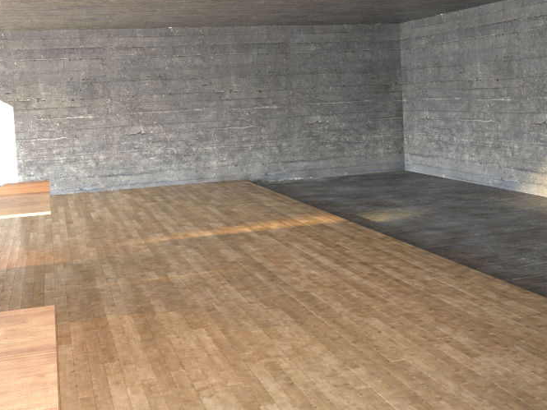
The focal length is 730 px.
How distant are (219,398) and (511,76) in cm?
755

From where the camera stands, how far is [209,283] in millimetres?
5573

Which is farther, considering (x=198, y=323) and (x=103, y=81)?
(x=103, y=81)

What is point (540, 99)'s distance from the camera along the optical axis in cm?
916

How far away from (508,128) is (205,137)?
472 centimetres

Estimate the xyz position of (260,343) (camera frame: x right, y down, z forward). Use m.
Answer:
(-0.07, 0.78, 4.22)

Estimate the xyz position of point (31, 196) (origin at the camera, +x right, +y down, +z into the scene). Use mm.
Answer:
(-1771, -64, 5343)

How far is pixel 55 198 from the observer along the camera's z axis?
1078 centimetres

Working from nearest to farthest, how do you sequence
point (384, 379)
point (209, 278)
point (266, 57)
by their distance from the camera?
1. point (384, 379)
2. point (209, 278)
3. point (266, 57)

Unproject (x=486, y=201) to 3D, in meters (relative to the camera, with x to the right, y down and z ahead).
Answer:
(2.67, -0.05, 9.14)

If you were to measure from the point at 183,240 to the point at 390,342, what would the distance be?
3491 mm

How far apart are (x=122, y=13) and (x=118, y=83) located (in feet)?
7.27

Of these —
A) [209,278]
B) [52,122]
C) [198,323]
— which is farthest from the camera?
[52,122]

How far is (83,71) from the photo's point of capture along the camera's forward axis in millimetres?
11043

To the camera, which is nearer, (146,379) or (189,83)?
(146,379)

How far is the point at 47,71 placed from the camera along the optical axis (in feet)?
35.7

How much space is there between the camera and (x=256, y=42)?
38.7 feet

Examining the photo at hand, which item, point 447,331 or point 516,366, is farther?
point 447,331

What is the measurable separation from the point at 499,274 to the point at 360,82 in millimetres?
7244

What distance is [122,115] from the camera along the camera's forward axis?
446 inches

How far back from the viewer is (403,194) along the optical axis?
1008 cm

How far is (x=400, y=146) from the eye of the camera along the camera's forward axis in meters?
12.8

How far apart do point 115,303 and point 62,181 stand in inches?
256
